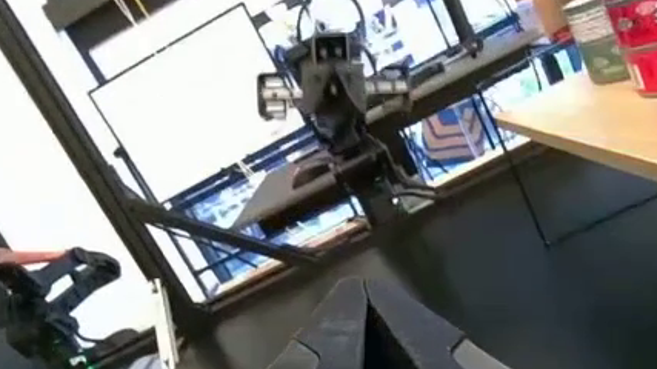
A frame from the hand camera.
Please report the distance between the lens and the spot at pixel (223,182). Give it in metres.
1.851 metres
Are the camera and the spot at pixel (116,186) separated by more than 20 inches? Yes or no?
Yes
